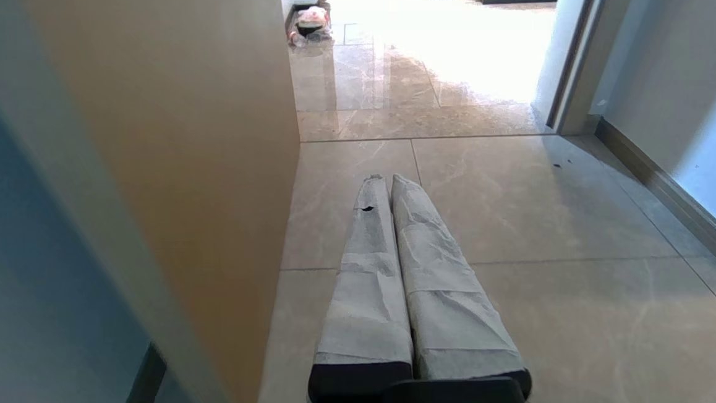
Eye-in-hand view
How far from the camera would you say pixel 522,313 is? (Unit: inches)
~35.1 in

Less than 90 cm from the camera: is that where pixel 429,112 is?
no

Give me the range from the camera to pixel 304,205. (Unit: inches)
~47.2 in

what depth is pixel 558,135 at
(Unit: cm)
~148.5 cm

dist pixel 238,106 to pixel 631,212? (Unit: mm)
~1089 mm

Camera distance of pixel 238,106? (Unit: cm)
~72.9 cm

